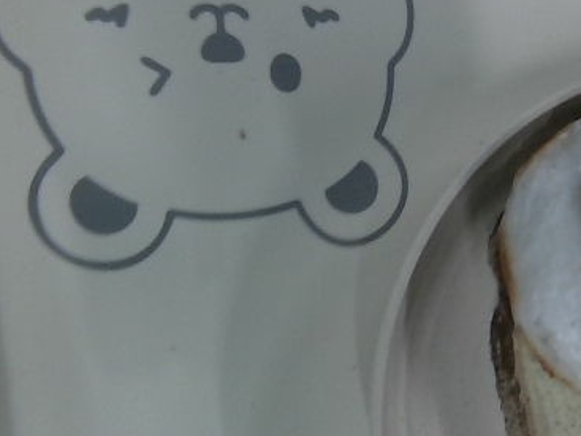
measured depth of the spot at pixel (516, 417): 21.5cm.
measured depth of the spot at pixel (418, 275): 21.7cm.
measured depth of the spot at pixel (450, 338): 22.5cm.
